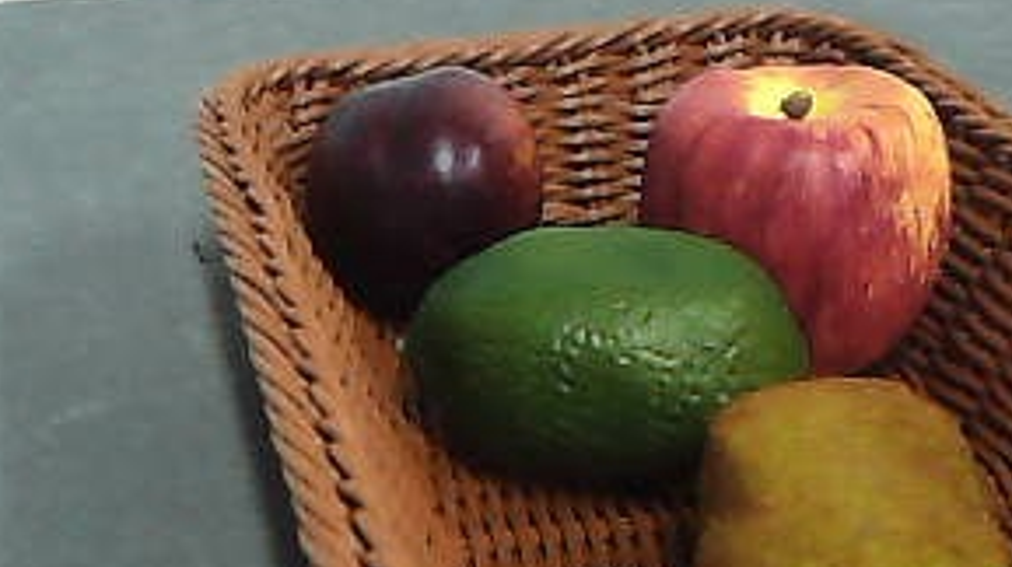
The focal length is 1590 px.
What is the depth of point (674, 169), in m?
0.362
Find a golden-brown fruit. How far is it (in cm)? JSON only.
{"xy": [849, 540], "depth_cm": 26.0}
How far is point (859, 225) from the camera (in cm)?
34.7
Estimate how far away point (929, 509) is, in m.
0.263
